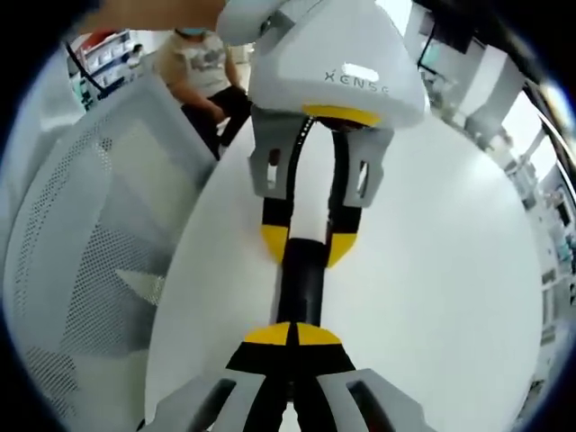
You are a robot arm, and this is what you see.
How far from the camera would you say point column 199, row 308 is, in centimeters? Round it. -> 16
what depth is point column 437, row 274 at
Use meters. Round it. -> 0.19
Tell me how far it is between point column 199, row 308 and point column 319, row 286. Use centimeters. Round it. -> 11
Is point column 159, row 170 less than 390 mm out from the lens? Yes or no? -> yes
